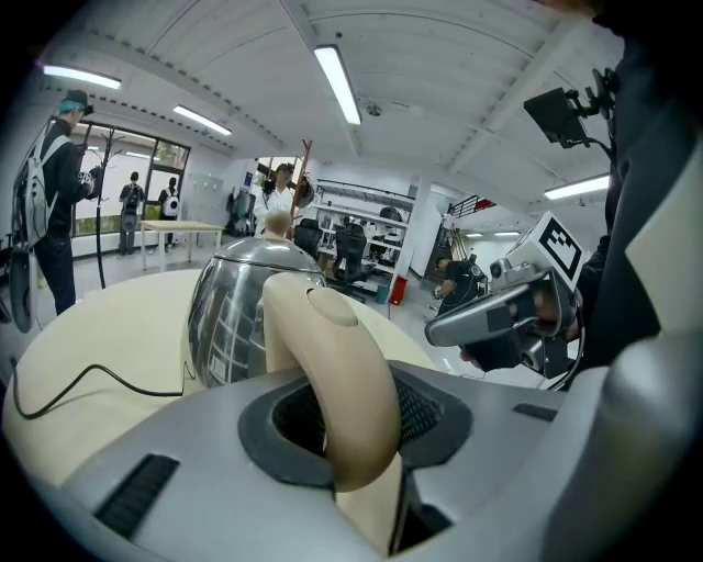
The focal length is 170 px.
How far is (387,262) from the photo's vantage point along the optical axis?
3355 mm

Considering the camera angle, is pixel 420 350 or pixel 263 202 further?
pixel 263 202

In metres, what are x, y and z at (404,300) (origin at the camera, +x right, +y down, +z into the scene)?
(1.120, 0.412, 3.491)

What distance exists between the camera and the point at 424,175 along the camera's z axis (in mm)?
2914

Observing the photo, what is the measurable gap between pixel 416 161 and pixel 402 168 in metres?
0.34

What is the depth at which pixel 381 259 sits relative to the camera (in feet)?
11.00

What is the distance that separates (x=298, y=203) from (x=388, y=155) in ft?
9.42

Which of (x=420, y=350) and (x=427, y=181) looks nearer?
(x=420, y=350)

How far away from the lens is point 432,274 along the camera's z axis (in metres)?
5.29

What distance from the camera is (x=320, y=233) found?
290.4 centimetres

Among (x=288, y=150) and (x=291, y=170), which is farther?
(x=288, y=150)

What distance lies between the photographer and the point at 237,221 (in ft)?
14.55

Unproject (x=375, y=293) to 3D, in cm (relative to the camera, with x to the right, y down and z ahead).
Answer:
(44.6, 25.0, 331.3)

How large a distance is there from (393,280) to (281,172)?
7.850ft

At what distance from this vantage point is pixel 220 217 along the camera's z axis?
3915 mm

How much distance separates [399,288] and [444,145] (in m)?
2.65

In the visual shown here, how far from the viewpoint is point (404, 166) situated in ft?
9.71
